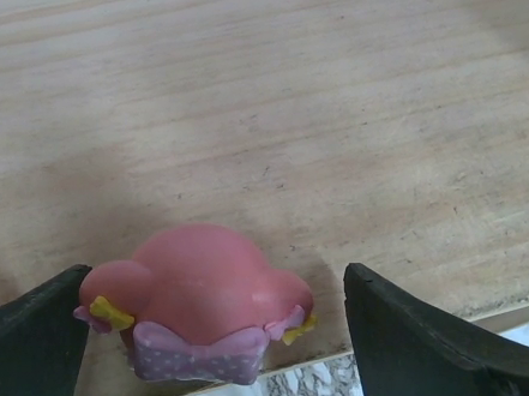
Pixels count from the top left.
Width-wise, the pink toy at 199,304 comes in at 1.6 in.
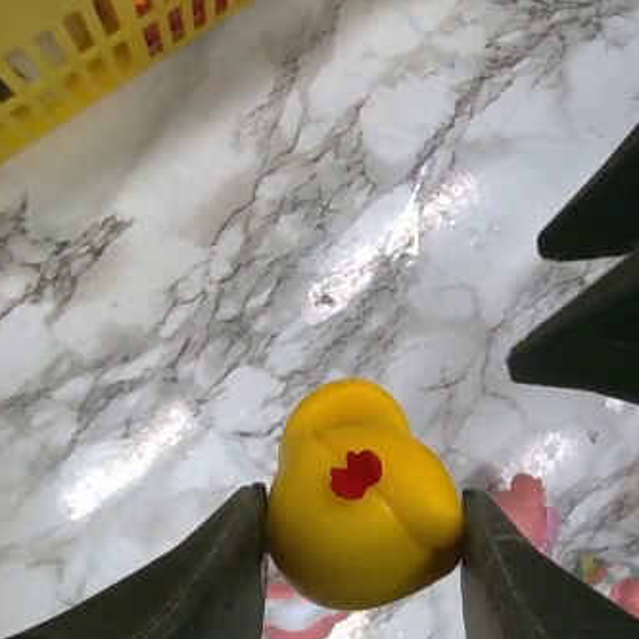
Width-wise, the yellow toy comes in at 1.3 in.
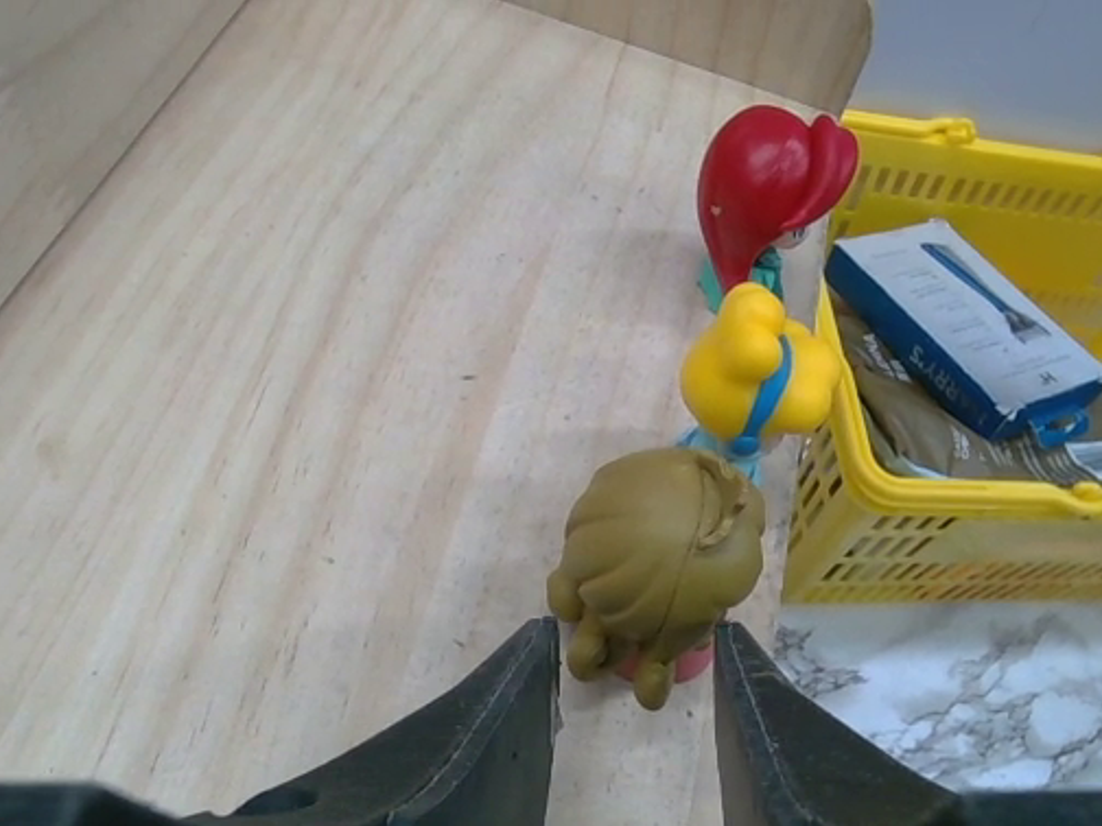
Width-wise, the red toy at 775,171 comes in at 1.6 in.
